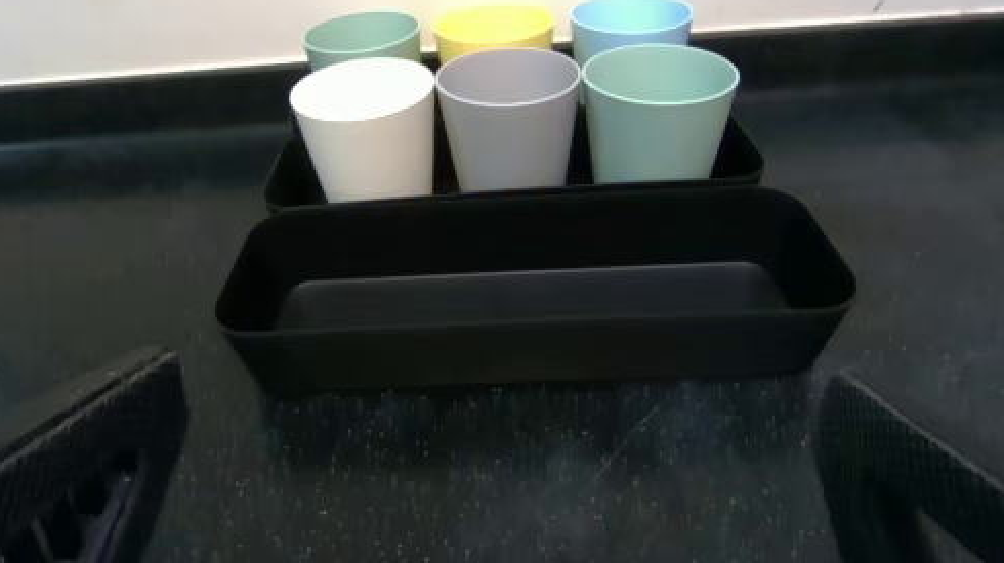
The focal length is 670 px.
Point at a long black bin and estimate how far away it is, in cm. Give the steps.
Location: (521, 340)
Edge pixels: (219, 299), (852, 278)
Apparent size = √((852 - 219)² + (299 - 278)²) = 633 px
Physical size ≈ 26.1 cm
Depth = focal length · physical size / apparent size = 670 · 26.1 / 633 = 27.6 cm
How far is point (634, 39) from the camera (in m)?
0.373
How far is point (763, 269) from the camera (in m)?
0.324
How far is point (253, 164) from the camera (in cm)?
46.5
